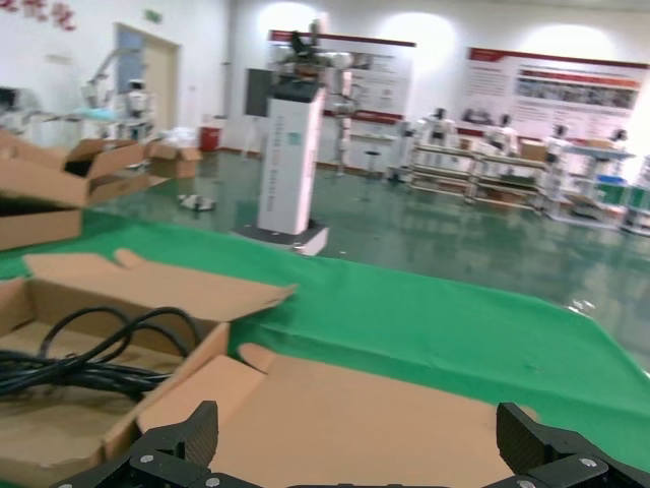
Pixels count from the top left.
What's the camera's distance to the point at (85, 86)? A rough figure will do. The point at (85, 86) appears at a camera distance of 4.8m.
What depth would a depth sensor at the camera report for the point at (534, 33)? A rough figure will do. The camera is separated from the point at (534, 33) by 5.6m.
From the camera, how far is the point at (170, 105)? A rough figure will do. The camera is separated from the point at (170, 105) by 6.0m.
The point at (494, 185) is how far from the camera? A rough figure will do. The point at (494, 185) appears at a camera distance of 5.8m.
